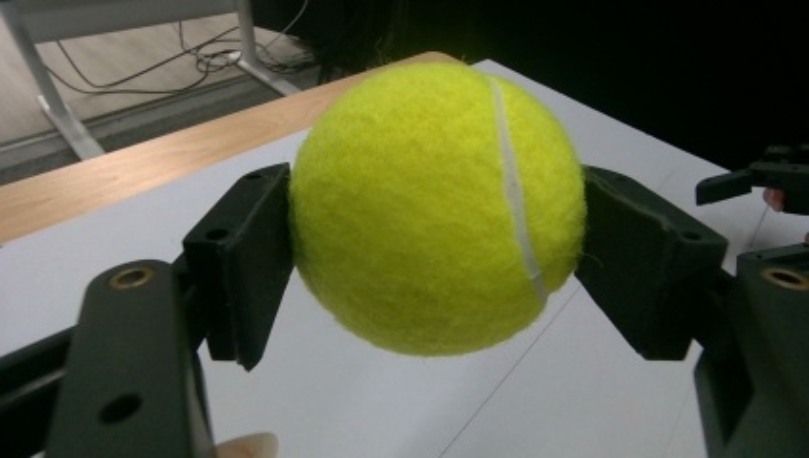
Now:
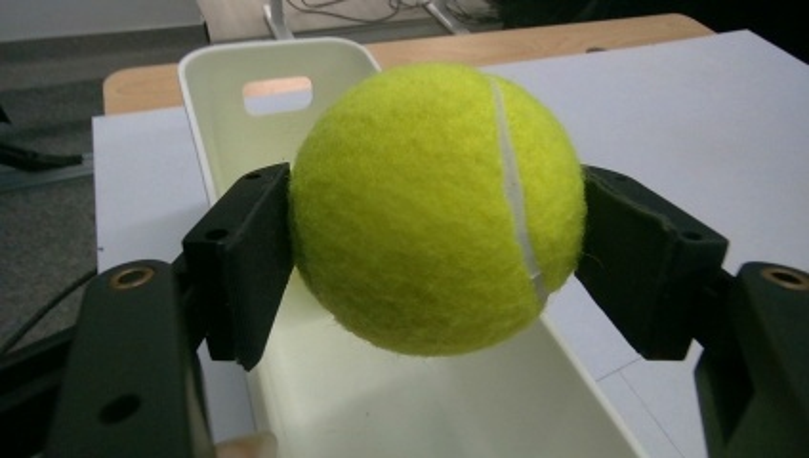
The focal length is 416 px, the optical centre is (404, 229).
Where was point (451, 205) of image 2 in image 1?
moved
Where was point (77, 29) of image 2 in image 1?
out of view
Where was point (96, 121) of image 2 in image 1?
out of view
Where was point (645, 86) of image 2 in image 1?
hidden
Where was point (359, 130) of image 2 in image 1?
moved
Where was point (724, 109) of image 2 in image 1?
hidden
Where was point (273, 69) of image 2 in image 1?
out of view
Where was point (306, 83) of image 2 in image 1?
out of view
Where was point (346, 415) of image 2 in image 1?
out of view
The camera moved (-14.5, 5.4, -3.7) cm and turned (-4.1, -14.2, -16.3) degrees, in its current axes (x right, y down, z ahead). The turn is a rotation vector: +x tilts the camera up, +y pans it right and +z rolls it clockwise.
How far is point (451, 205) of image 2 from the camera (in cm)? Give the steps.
Match in image 1: it moved, so can't triangulate
Estimated depth ≈ 7.9 cm
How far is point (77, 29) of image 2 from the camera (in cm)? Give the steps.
Match in image 1: out of view, so can't triangulate
Estimated depth ≈ 143.6 cm
